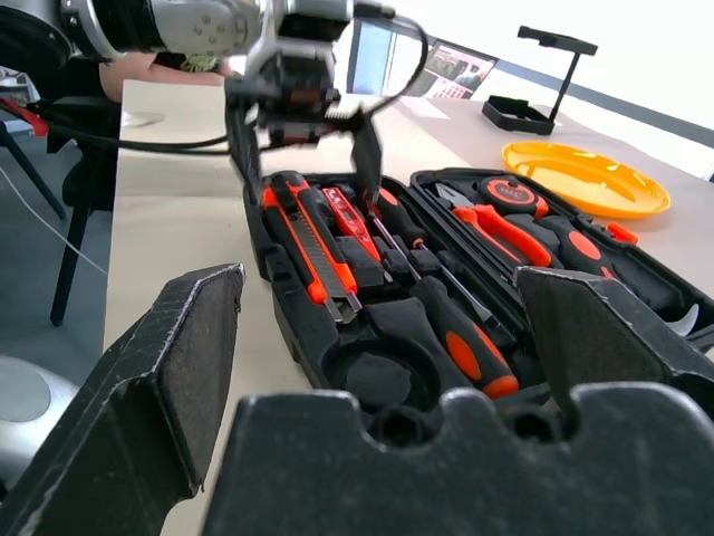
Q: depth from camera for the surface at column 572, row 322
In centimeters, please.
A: Estimated at 8.0 centimeters.
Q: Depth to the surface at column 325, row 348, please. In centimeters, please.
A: Somewhere near 22.7 centimeters.
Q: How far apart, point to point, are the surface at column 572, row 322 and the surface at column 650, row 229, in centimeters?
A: Around 49.6 centimeters.
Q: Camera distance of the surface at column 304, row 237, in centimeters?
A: Depth: 29.8 centimeters.
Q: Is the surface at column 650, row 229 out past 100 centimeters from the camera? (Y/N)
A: N.
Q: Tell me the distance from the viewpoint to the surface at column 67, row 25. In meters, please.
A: Approximately 0.316 meters.
